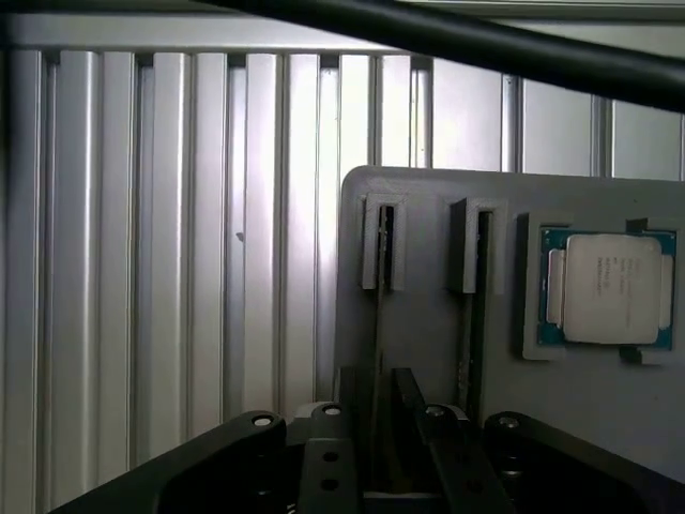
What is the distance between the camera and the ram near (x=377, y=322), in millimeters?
163 mm
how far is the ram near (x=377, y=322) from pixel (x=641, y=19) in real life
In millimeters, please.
179 mm
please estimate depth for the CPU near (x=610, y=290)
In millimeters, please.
161 mm
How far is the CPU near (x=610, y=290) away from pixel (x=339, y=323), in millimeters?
107 mm
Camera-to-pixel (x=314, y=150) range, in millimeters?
182 mm
